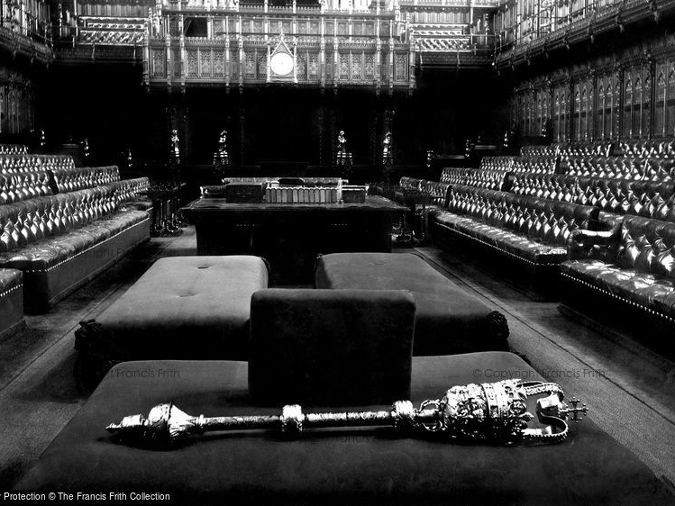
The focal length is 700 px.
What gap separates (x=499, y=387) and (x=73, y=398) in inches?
106

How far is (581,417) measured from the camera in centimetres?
205

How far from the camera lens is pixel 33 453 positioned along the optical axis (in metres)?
3.05

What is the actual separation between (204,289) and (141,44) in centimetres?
1327

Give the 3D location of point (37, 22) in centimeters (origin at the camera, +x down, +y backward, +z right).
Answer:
(-532, -1612, -693)

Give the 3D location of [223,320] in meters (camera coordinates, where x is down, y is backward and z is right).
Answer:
(0.35, -3.64, -0.59)

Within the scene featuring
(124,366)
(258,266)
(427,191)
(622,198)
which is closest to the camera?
(124,366)

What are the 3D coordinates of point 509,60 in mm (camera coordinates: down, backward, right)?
(-4231, -15503, 3783)

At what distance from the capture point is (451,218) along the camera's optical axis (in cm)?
992

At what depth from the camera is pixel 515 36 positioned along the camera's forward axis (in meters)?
16.2

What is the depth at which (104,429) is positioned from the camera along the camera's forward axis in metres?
2.02

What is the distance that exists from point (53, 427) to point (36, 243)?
3601 mm

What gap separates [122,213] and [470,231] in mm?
4890

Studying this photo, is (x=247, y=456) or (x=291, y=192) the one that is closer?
(x=247, y=456)

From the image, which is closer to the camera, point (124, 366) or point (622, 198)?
point (124, 366)

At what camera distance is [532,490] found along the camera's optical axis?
174cm

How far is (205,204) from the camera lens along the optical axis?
7258 mm

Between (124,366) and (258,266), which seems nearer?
(124,366)

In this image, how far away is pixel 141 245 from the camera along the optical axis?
10.3m

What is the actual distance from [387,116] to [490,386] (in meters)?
15.3

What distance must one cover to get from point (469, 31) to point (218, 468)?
17.9m

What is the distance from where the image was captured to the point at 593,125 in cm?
1268

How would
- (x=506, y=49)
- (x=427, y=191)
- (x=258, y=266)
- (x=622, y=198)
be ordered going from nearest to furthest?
(x=258, y=266)
(x=622, y=198)
(x=427, y=191)
(x=506, y=49)
